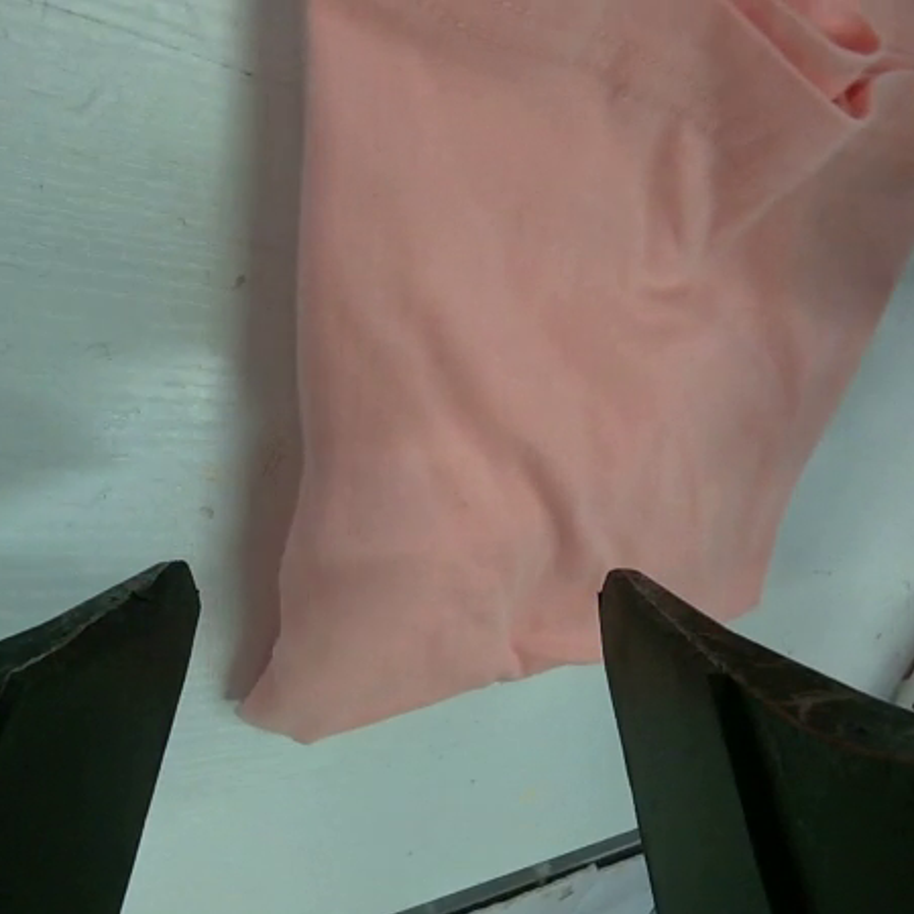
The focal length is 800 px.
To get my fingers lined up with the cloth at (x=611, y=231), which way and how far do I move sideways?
right by 5.2 cm
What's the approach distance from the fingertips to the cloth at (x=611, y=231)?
9.5 cm
